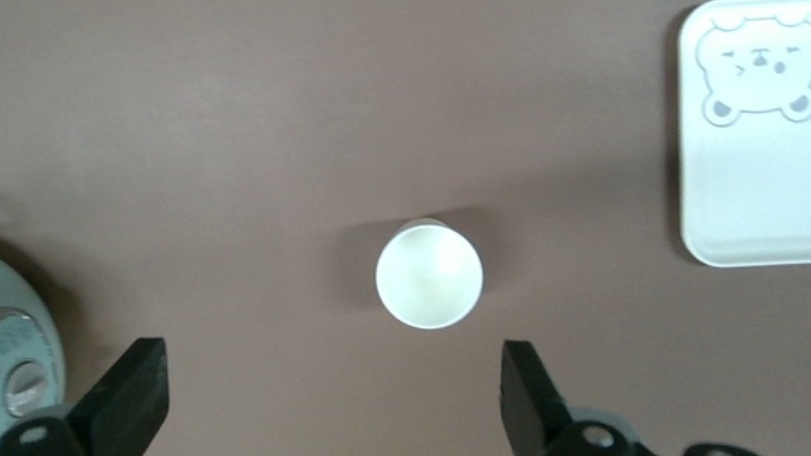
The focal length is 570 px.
Figure out whether the cup at [445, 295] lies left or right of the hand.

right

What is the depth gap between the gripper fingertips and the cup at [445, 295], along the approach direction only? In millimeters, please. A rough figure will do. Number only.

274

